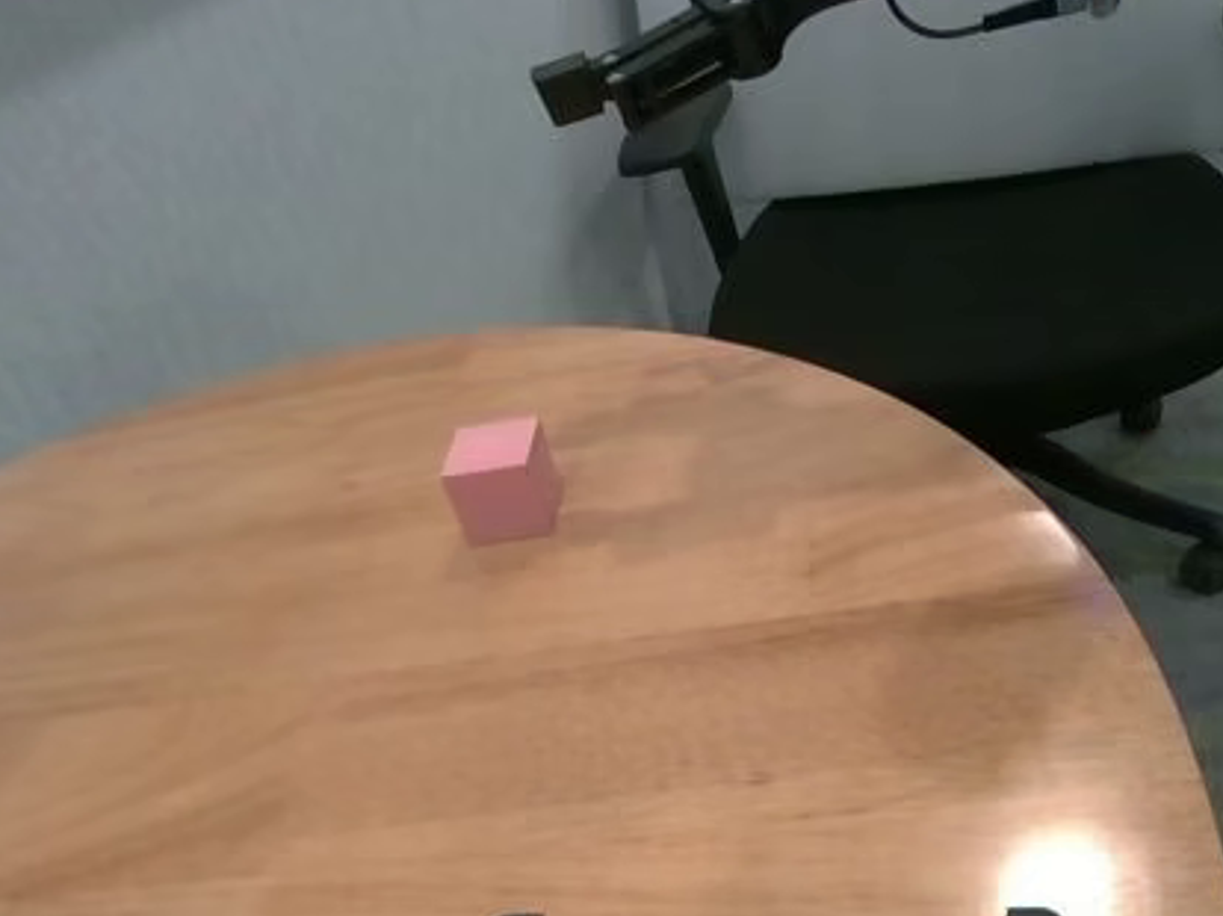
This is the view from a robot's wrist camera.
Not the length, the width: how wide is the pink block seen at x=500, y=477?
About 39 millimetres.
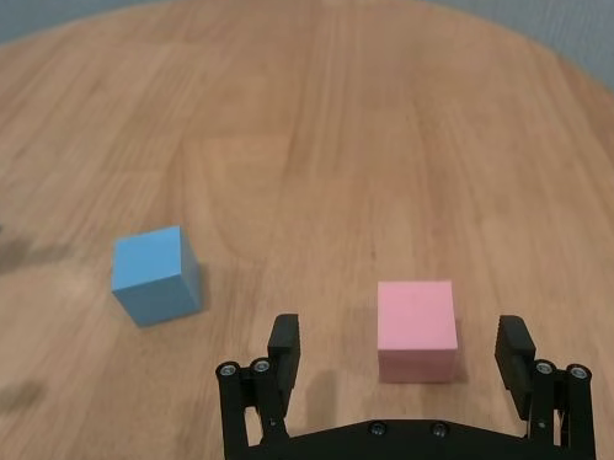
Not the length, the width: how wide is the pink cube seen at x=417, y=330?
About 29 millimetres.
